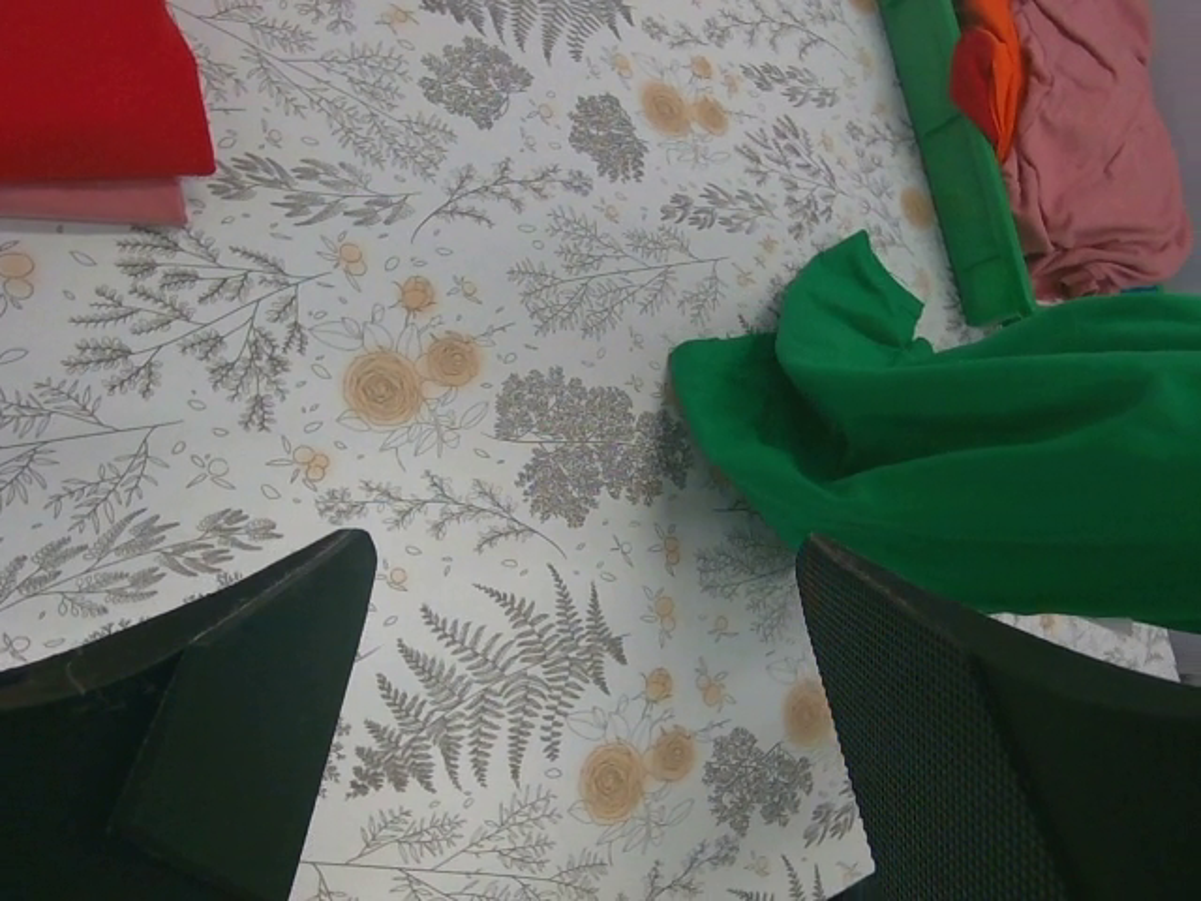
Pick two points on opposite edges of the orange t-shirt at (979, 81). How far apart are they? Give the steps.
Real span ≈ 5.7 cm
Endpoints: (950, 81), (1023, 81)
Span in the image = 1023 − 950 = 73 px
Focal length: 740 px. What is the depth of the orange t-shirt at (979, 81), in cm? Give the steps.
Distance from the camera = focal length × real span ÷ span in the image = 740 × 5.7 ÷ 73 = 57.8 cm
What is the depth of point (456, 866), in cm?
34.2
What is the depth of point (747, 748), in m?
0.437
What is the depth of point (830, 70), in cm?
60.3
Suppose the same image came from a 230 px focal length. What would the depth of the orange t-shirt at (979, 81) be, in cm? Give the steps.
Distance from the camera = focal length × real span ÷ span in the image = 230 × 5.7 ÷ 73 = 18.0 cm
